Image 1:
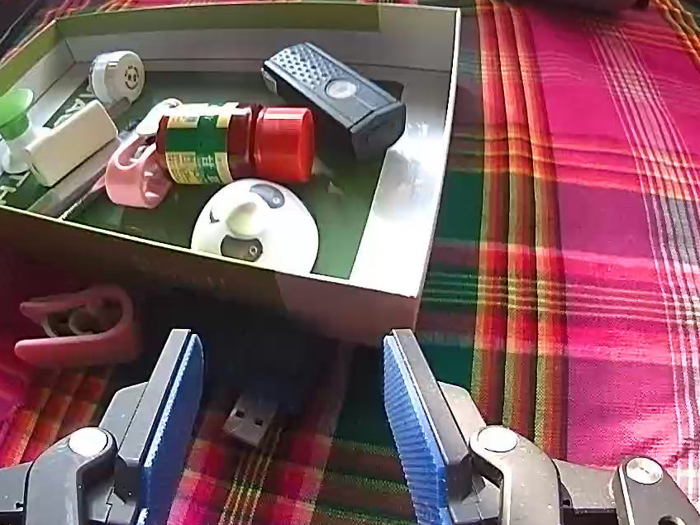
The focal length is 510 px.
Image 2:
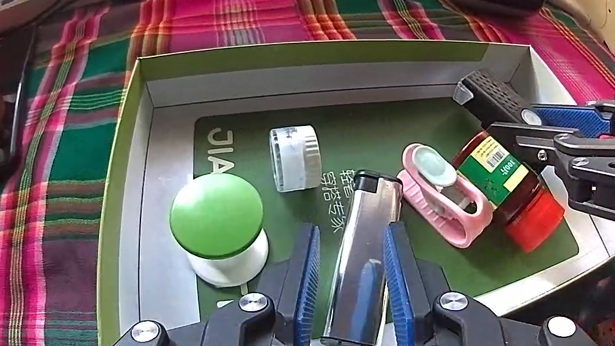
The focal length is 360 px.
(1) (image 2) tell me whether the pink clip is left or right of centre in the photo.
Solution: Right.
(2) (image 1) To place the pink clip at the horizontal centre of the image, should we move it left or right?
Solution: Right.
